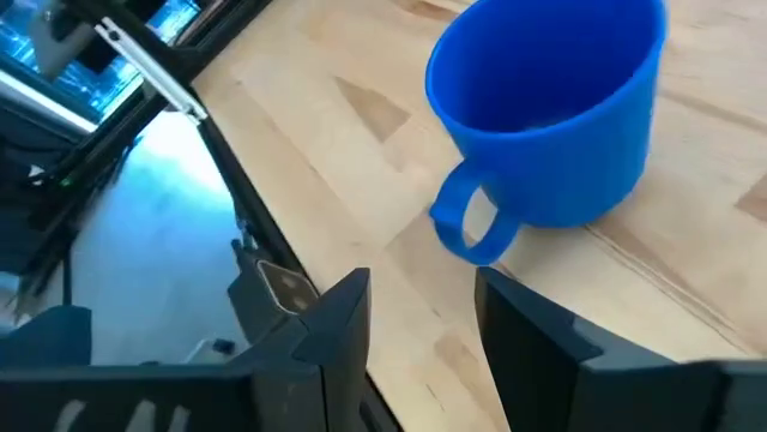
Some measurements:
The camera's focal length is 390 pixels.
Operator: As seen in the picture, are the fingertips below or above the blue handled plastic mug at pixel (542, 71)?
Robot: below
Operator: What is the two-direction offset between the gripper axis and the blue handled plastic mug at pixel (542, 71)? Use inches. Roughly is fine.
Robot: right 3 inches, up 2 inches
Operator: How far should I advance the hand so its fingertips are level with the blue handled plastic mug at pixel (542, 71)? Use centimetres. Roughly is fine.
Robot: 11 centimetres
